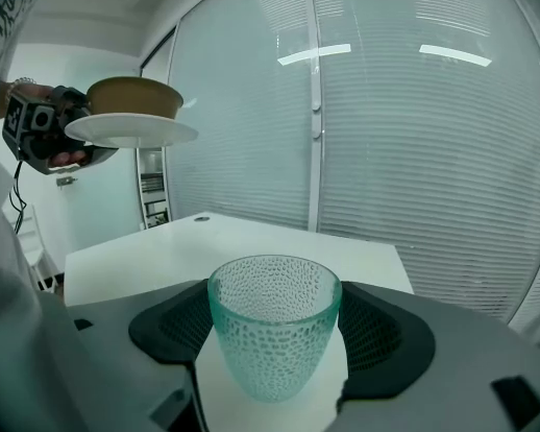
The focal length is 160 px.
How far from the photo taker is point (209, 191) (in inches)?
33.25

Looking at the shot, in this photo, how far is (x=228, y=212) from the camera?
807 millimetres

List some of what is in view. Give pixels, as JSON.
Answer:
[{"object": "upright green glass", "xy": [274, 322]}]

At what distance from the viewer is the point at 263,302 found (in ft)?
0.364

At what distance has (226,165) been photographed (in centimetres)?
73.7

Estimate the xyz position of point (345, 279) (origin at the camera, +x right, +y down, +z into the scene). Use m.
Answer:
(0.145, 0.124, 0.278)

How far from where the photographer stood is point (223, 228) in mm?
558

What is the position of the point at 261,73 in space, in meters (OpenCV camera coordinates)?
(-0.044, -0.612, 0.524)

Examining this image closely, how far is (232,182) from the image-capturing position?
0.742m

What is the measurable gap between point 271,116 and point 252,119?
93 millimetres

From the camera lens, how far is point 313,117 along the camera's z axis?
46.0 cm

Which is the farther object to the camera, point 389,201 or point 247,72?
point 247,72

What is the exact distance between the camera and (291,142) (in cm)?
55.4

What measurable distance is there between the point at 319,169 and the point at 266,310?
480 millimetres

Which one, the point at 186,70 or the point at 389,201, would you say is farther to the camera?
the point at 186,70

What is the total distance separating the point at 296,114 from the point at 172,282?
635 millimetres

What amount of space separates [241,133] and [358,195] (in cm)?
55.5

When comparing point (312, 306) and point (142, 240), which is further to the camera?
point (142, 240)
